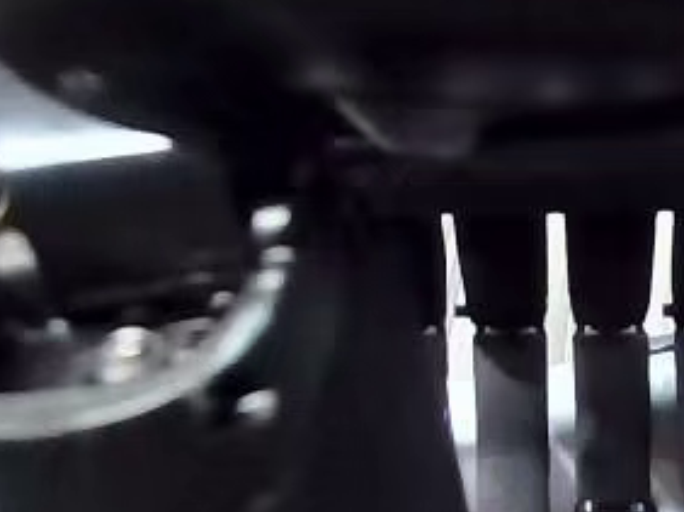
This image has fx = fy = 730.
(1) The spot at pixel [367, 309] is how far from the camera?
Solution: About 57 millimetres.
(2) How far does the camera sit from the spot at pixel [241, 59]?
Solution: About 54 millimetres.
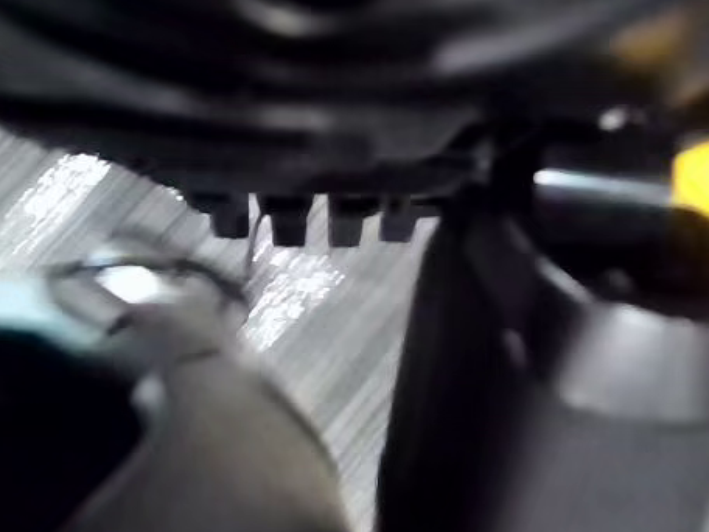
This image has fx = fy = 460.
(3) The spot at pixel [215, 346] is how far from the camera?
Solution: About 203 millimetres.
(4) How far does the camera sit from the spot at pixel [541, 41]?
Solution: About 48 millimetres.
